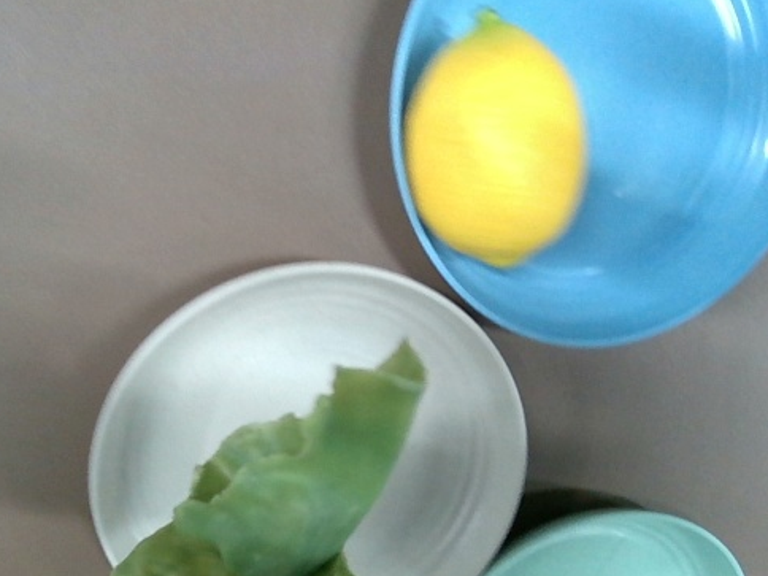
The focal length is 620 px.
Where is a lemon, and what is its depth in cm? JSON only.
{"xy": [492, 122], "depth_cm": 20.1}
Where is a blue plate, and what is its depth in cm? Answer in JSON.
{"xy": [700, 76], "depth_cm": 26.6}
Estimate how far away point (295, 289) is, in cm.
25.6
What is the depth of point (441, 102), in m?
0.21
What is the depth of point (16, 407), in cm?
26.8
